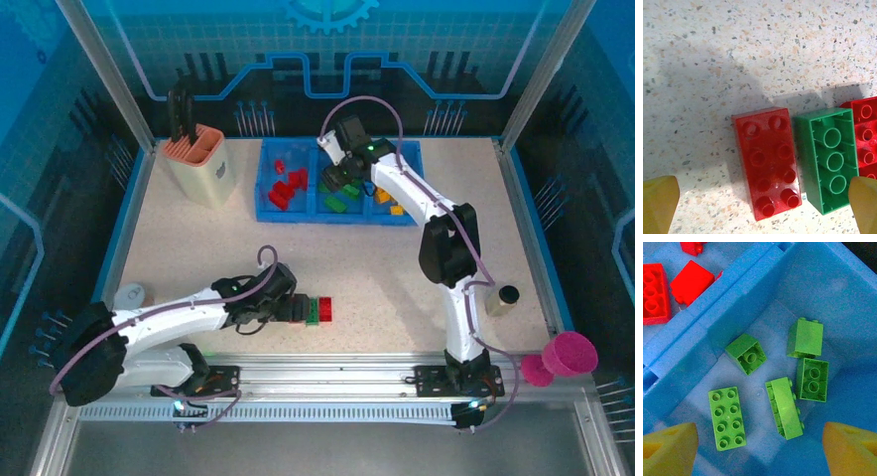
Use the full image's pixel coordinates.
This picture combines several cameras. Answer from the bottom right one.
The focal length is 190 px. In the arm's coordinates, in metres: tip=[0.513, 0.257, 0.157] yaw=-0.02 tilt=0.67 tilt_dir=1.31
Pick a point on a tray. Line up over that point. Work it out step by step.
Tray: pixel (722, 296)
Where the gripper would land: (739, 413)
Offset right in the image ≈ -0.020 m
Offset up in the image ≈ 0.084 m
Image right, in the arm's axes = (cos(yaw), sin(yaw)) = (cos(-0.02), sin(-0.02)) = (1.000, -0.020)
Image up, in the arm's axes = (-sin(yaw), cos(yaw)) = (0.020, 1.000)
Move = offset right * image right + offset up * image up = -0.020 * (1.000, -0.020) + 0.084 * (0.020, 1.000) = (-0.018, 0.084) m
Goal = tip + move = (0.513, 0.257) + (-0.018, 0.084) = (0.495, 0.341) m
Distance to move = sqrt((-0.018)^2 + 0.084^2) = 0.086 m
Already lined up (within 0.02 m)? 0.086 >= 0.02, so no
